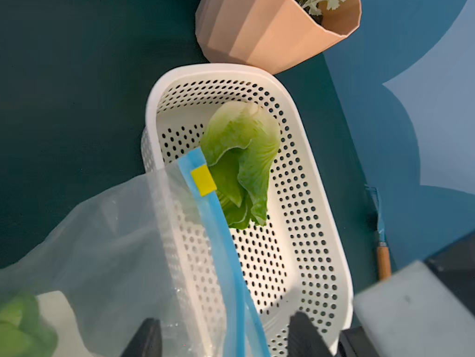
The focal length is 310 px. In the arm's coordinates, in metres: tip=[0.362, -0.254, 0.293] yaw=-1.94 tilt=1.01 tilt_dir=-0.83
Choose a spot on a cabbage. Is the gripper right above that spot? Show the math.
Cabbage: pixel (241, 138)
Going straight down, the gripper lands at: (62, 293)
Offset right in the image ≈ 0.140 m
Offset up in the image ≈ 0.148 m
Image right, in the arm's axes = (cos(yaw), sin(yaw)) = (cos(-1.94), sin(-1.94)) = (-0.361, -0.933)
Image up, in the arm's axes = (-sin(yaw), cos(yaw)) = (0.933, -0.361)
Move = offset right × image right + offset up × image up = 0.140 × (-0.361, -0.933) + 0.148 × (0.933, -0.361) = (0.088, -0.184) m
Target = tip + move = (0.362, -0.254) + (0.088, -0.184) = (0.450, -0.438) m
Length of the move = √(0.088² + (-0.184)²) = 0.204 m
Lined up (within 0.02 m)? 0.204 ≥ 0.02, so no
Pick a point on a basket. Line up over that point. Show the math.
Basket: pixel (296, 274)
Going straight down, the gripper lands at: (62, 293)
Offset right in the image ≈ 0.315 m
Offset up in the image ≈ 0.018 m
Image right, in the arm's axes = (cos(yaw), sin(yaw)) = (cos(-1.94), sin(-1.94)) = (-0.361, -0.933)
Image up, in the arm's axes = (-sin(yaw), cos(yaw)) = (0.933, -0.361)
Move = offset right × image right + offset up × image up = 0.315 × (-0.361, -0.933) + 0.018 × (0.933, -0.361) = (-0.097, -0.300) m
Target = tip + move = (0.362, -0.254) + (-0.097, -0.300) = (0.265, -0.554) m
Length of the move = √((-0.097)² + (-0.300)²) = 0.315 m
Lined up before the move (within 0.02 m)? 0.315 ≥ 0.02, so no
